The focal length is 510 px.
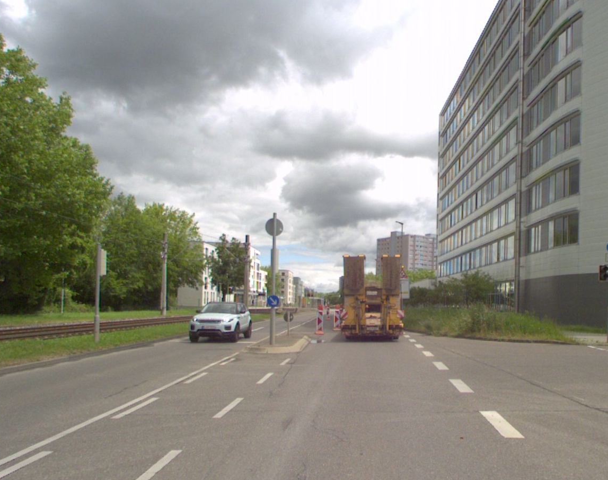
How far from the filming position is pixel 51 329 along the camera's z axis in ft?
93.5

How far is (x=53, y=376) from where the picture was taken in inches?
444

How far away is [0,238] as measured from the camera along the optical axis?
108 ft

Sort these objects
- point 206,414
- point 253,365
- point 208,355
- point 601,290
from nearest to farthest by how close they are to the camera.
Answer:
point 206,414, point 253,365, point 208,355, point 601,290

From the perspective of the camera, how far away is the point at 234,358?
14296 mm

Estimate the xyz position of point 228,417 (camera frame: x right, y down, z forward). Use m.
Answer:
(-0.98, 2.35, 6.79)

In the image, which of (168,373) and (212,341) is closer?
(168,373)

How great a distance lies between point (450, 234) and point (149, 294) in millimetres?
46359

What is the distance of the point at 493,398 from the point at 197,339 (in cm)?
1551

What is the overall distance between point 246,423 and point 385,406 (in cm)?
212

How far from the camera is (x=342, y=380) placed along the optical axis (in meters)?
10.1

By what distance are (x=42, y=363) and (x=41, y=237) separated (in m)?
29.1

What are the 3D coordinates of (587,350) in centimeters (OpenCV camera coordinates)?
(905, 344, 1520)

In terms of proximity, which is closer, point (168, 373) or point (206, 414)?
point (206, 414)

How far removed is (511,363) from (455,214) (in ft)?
192

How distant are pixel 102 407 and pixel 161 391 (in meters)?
1.38

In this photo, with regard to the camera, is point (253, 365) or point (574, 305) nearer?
point (253, 365)

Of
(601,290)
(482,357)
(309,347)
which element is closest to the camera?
(482,357)

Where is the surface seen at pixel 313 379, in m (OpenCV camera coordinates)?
(0.24, 2.80, 10.26)

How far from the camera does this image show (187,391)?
29.6 feet

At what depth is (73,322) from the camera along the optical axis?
35473mm

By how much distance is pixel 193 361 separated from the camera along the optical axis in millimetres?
14060

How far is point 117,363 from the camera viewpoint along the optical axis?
13.4m
